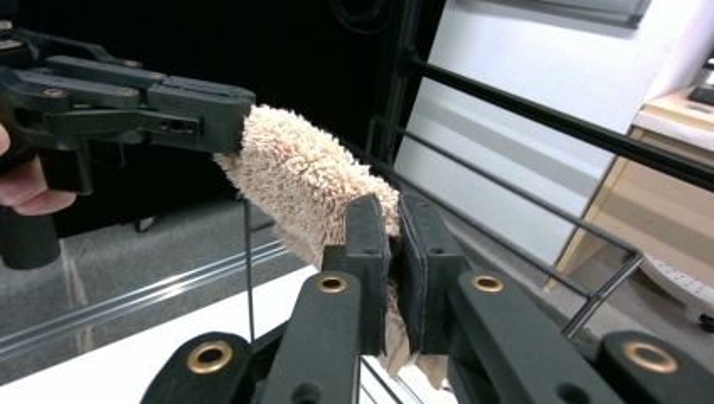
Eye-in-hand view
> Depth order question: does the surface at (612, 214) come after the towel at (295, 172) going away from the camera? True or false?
True.
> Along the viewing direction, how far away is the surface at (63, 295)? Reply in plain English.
About 115.8 centimetres from the camera.
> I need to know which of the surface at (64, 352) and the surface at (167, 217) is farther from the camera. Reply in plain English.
The surface at (167, 217) is more distant.
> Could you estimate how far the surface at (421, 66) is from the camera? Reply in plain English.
Approximately 120.9 centimetres.
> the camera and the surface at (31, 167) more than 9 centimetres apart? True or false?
True.
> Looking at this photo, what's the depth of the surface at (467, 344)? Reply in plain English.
6.9 centimetres.
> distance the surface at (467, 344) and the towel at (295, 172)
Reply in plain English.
It's about 8.5 centimetres.
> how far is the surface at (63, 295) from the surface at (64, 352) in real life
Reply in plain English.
21.7 centimetres
